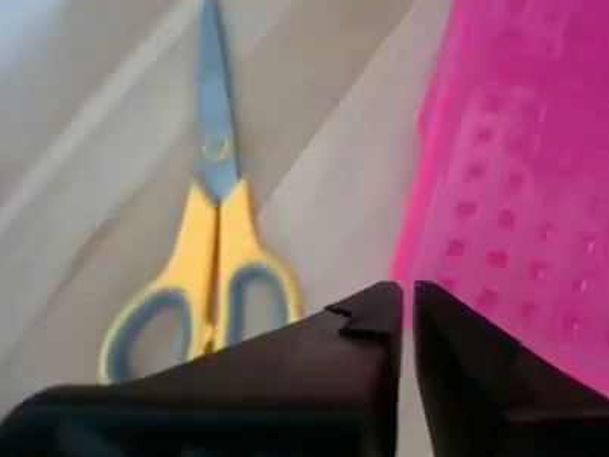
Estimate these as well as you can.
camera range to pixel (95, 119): 8.7 inches.
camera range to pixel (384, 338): 2.9 inches.
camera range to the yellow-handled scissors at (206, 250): 7.7 inches.
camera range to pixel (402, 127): 8.3 inches.
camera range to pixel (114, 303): 7.9 inches.
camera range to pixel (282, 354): 2.5 inches.
